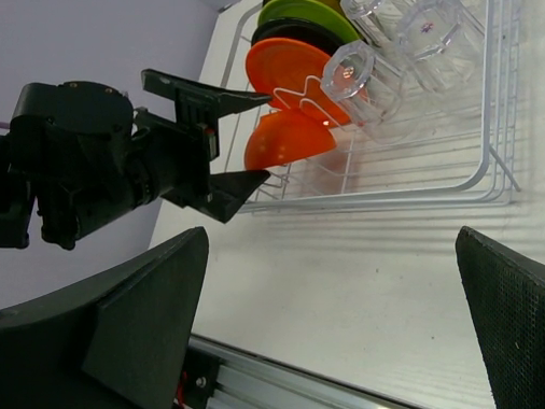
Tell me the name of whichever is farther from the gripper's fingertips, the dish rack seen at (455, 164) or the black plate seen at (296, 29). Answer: the black plate
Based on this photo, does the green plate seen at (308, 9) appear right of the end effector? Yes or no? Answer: no
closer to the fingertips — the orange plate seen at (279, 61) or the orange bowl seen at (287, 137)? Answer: the orange bowl
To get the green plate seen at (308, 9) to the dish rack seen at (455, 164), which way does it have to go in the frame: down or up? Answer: down
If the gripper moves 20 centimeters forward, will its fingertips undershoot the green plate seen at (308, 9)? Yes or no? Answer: yes
